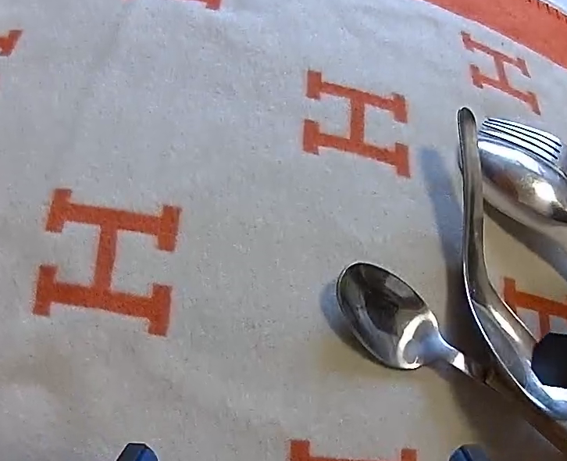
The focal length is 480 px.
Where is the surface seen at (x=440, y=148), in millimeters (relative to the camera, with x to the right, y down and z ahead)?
(67, -37, 200)

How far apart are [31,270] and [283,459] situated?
0.331 feet

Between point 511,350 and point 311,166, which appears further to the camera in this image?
point 311,166

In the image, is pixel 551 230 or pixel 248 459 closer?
pixel 248 459

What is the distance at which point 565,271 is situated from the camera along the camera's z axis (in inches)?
7.57

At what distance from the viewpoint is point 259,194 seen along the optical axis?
0.17 meters

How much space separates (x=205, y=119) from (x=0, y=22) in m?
0.12

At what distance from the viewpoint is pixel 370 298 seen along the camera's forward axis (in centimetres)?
15.3

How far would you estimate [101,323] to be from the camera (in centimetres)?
13.9

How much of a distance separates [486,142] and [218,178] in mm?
119

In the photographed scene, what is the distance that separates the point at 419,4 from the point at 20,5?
204 mm

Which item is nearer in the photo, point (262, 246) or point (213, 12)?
point (262, 246)

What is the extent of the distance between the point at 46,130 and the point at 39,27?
0.200 ft

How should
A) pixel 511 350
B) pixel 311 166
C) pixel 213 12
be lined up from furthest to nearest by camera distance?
1. pixel 213 12
2. pixel 311 166
3. pixel 511 350

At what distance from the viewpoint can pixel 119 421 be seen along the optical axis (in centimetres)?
12.8

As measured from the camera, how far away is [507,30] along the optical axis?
0.26 meters

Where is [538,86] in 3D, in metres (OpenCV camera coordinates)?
(0.144, -0.090, 0.243)

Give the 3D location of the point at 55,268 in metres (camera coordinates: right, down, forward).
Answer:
(-0.073, 0.010, 0.143)

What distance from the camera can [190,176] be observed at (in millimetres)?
166

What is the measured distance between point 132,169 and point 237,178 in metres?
0.04

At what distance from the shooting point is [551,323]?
0.588 feet

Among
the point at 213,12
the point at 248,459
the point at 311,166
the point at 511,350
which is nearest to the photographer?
the point at 248,459

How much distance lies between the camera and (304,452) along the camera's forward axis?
137 mm
